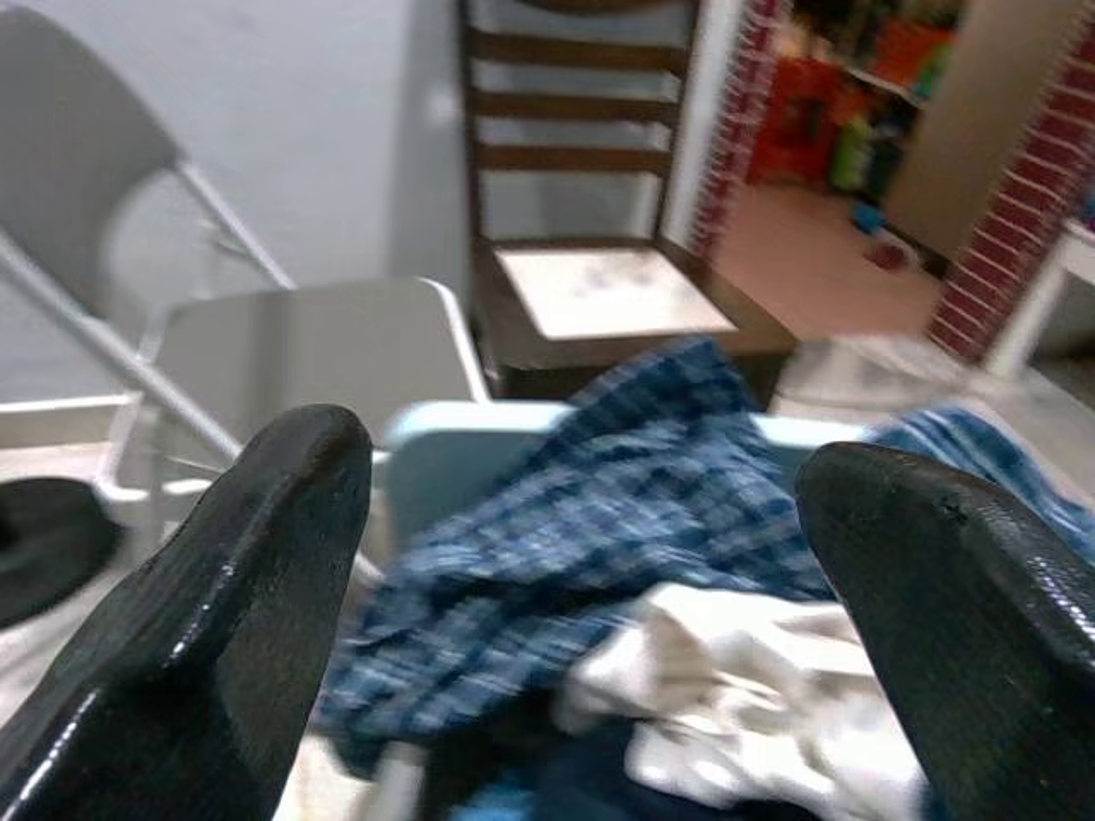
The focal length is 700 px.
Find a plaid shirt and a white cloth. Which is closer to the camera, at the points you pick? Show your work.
Plaid shirt: pixel (656, 486), depth ≈ 32.0 cm
White cloth: pixel (758, 696), depth ≈ 22.7 cm
Comparison: 22.7 < 32.0
Closer to the camera: white cloth
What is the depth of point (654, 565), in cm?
27.8
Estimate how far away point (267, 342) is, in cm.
85.0
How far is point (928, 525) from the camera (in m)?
0.074
